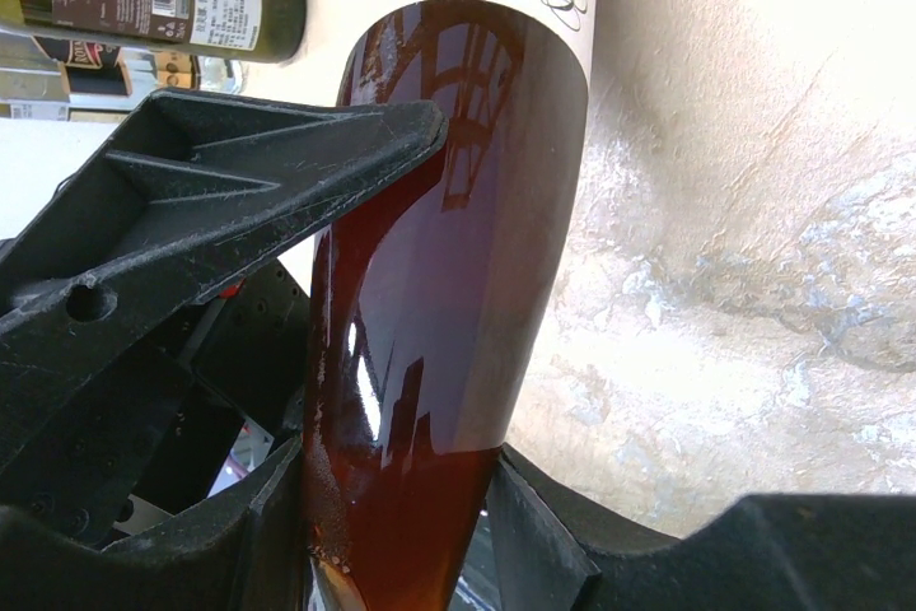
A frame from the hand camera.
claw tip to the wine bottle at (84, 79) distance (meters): 0.448
